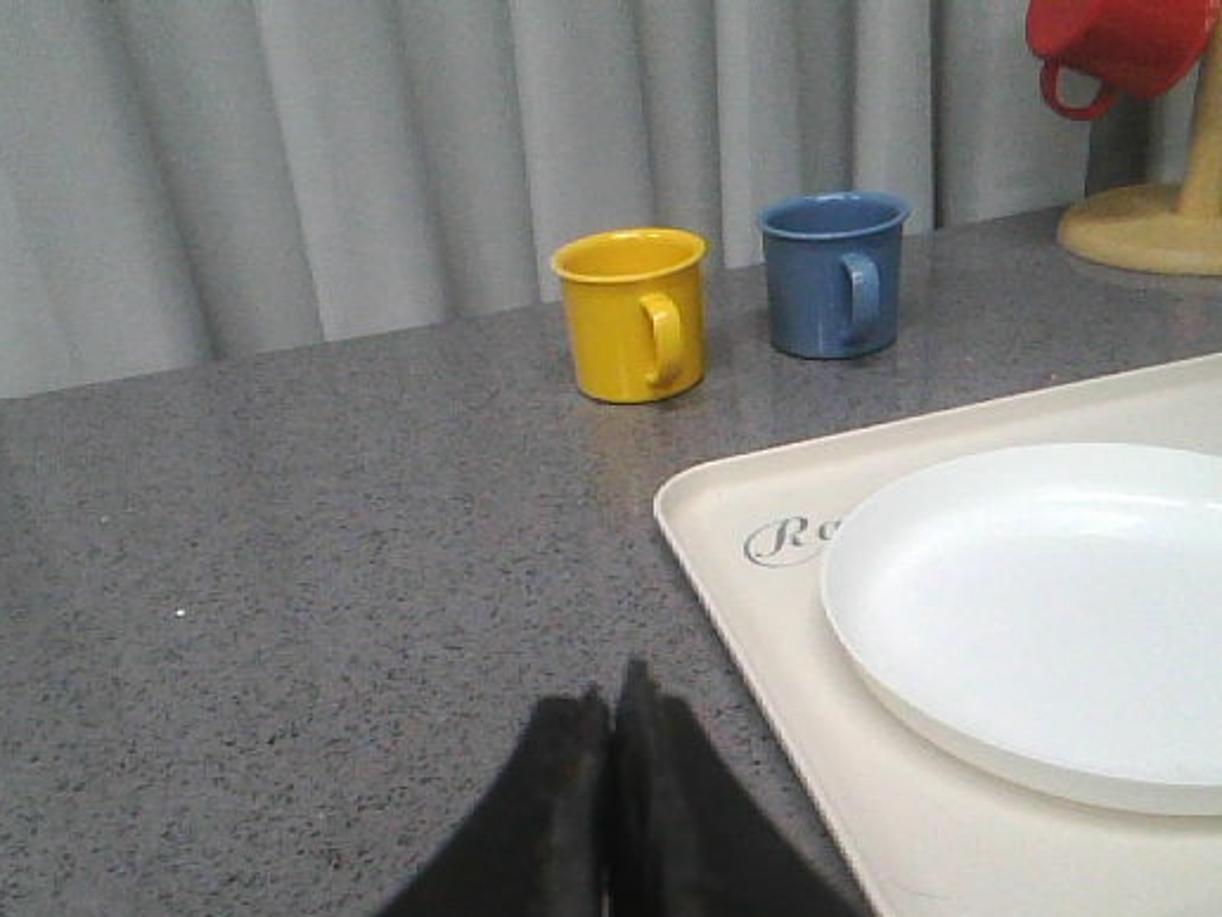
Could you tell me the width of the yellow mug at x=633, y=295? Report lengths in cm. About 6.8 cm.
Seen from the camera, which is farther off, the white plate at x=1123, y=626 or the yellow mug at x=633, y=295? The yellow mug.
